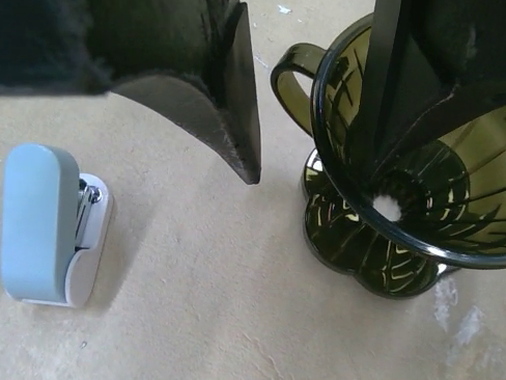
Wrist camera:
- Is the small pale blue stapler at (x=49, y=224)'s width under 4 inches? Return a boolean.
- true
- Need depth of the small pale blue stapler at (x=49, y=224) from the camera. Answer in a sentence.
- The distance between the camera and the small pale blue stapler at (x=49, y=224) comes out to 6.1 inches.
